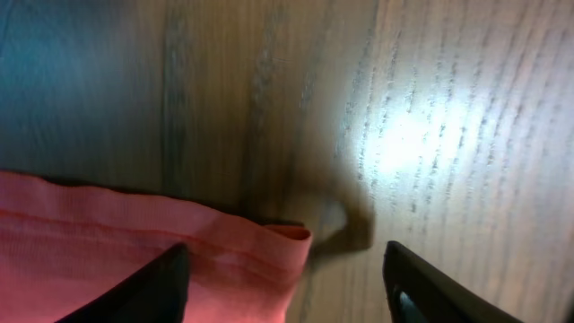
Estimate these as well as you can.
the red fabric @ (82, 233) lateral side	left
